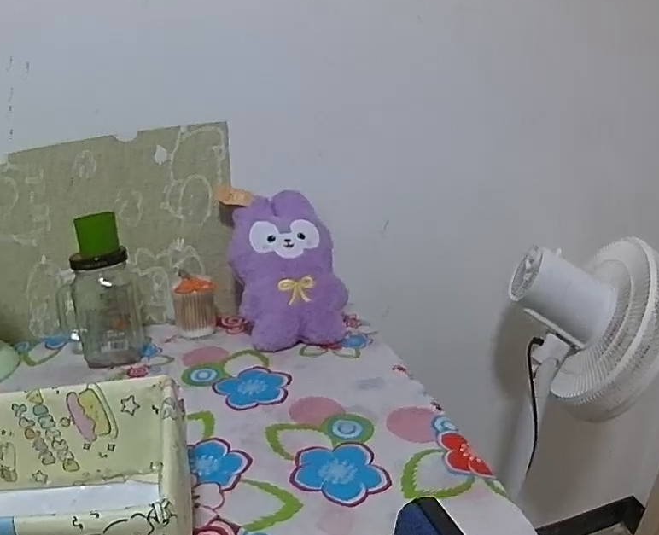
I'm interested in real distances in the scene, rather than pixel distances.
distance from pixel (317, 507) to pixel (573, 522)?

Around 114.6 centimeters.

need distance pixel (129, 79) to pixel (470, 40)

Approximately 52.7 centimeters.

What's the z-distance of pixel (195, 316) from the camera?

It's 67.5 centimeters away.

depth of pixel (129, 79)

I'd say 65.8 centimeters.

